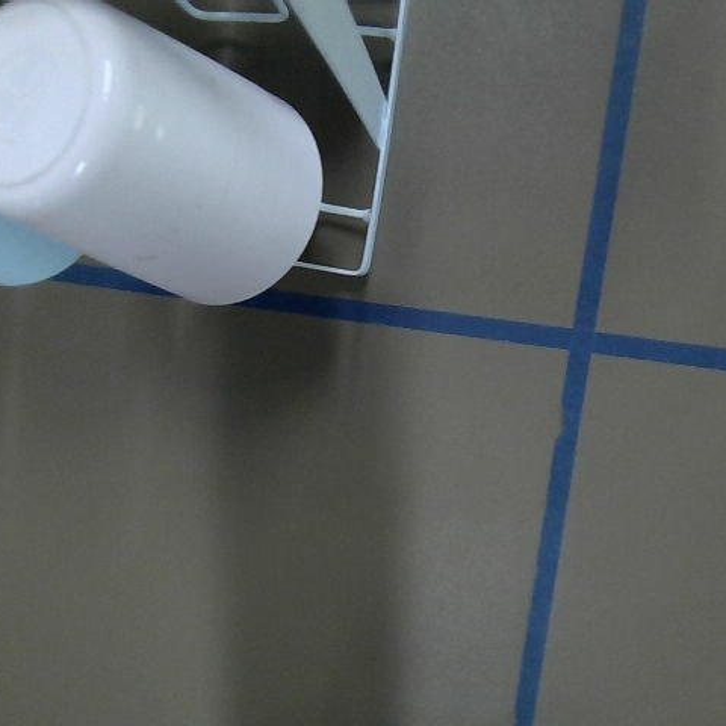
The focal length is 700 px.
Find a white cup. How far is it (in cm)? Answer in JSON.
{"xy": [96, 132], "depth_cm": 15.9}
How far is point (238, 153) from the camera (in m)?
0.195
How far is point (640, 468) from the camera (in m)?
0.317
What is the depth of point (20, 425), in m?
0.343
